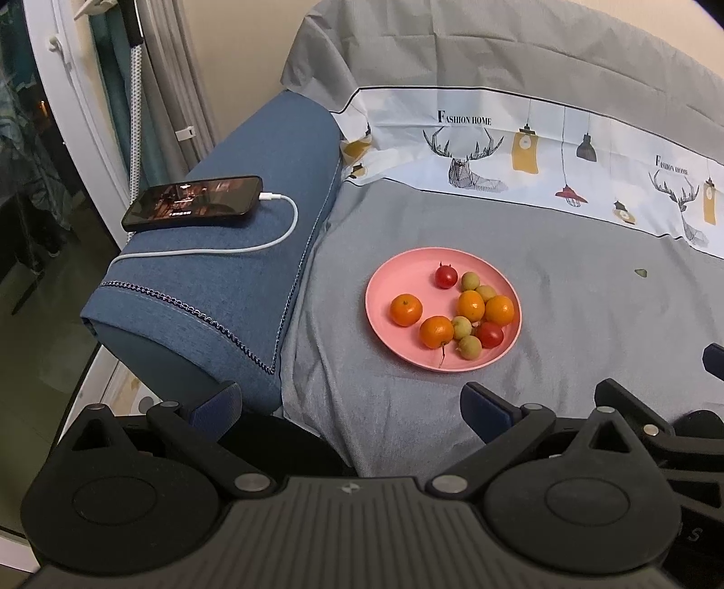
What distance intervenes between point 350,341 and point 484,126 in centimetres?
56.7

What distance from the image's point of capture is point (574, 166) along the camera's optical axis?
0.609 m

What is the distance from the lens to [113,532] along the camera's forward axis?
0.036 meters

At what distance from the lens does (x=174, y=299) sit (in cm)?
25.9

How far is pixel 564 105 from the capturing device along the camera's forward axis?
55.3 centimetres

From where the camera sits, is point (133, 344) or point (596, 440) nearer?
point (596, 440)

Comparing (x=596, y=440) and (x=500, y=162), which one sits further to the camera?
(x=500, y=162)

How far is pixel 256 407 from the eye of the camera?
0.313m

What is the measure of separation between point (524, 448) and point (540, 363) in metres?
0.345

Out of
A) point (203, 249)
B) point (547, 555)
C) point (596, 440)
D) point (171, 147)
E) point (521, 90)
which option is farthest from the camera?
point (171, 147)

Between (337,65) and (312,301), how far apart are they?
516mm

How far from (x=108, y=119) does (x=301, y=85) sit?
22.81 inches

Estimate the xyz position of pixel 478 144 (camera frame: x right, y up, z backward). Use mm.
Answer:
(275, 347, -647)

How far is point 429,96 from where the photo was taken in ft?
2.029

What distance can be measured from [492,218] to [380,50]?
42.7 centimetres

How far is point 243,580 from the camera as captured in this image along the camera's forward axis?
1.36 inches

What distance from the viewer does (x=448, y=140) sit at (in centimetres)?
66.7

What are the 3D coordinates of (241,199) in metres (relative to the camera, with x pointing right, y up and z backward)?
(-0.116, 0.107, -0.325)

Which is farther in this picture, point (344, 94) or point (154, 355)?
point (344, 94)

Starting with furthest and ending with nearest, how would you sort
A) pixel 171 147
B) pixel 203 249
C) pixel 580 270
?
pixel 171 147 > pixel 580 270 > pixel 203 249

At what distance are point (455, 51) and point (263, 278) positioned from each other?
626mm

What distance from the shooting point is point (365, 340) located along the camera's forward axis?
39.4cm

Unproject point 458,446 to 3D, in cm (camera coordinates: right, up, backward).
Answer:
(10.8, -14.8, -31.1)
